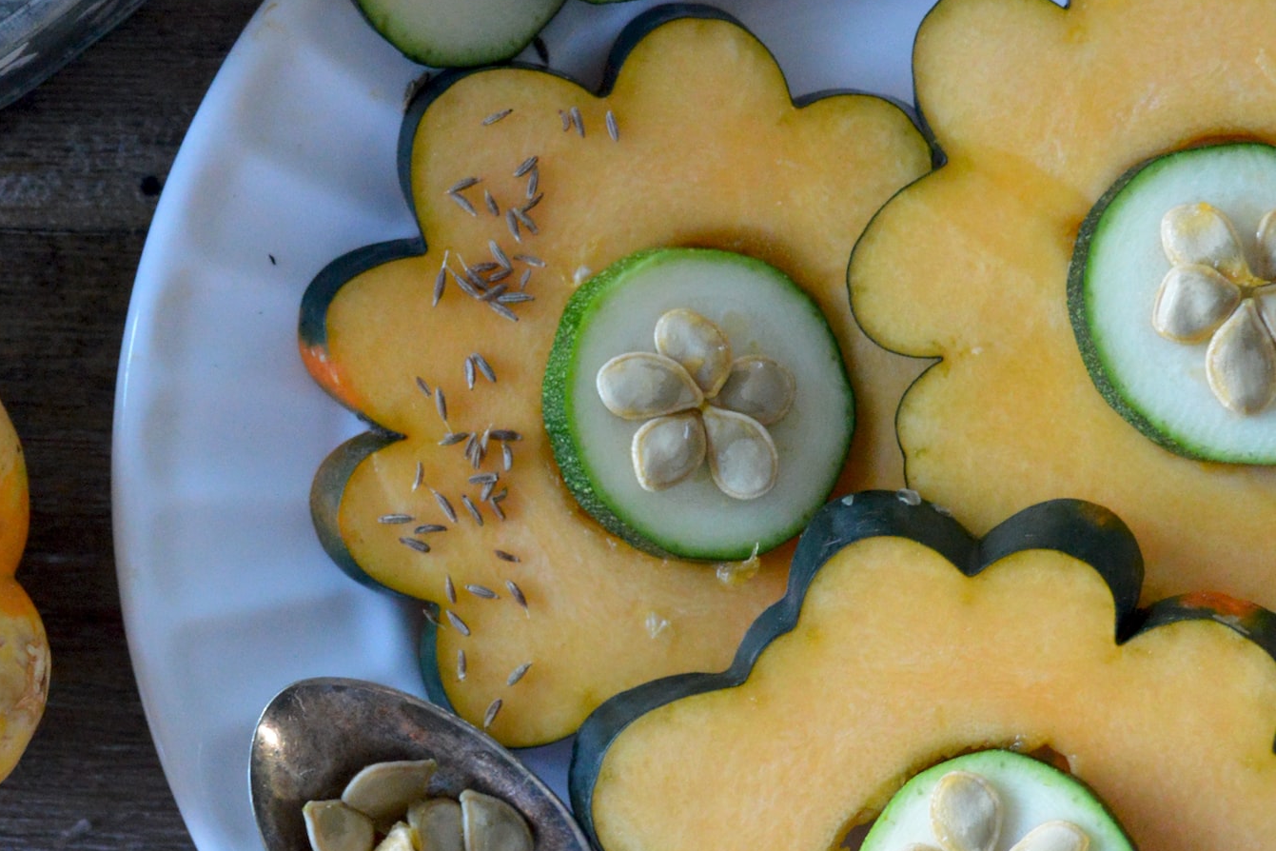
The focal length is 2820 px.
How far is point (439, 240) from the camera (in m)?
0.40
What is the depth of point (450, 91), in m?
0.40
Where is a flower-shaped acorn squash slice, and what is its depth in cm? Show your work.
Position in the image: (499, 326)
Edge pixels: (432, 689), (724, 18)
Size in the image = sqrt((724 - 432)^2 + (689 - 18)^2) = 732 px
Physical size: about 10.4 cm
Depth = focal length * physical size / size in the image = 2820 * 10.4 / 732 = 40.1 cm
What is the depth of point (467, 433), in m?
0.40
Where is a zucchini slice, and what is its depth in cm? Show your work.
Position in the image: (696, 404)
Edge pixels: (603, 271), (793, 535)
Size in the image = sqrt((793 - 603)^2 + (535 - 271)^2) = 325 px
Physical size: about 4.5 cm
Depth = focal length * physical size / size in the image = 2820 * 4.5 / 325 = 39.0 cm
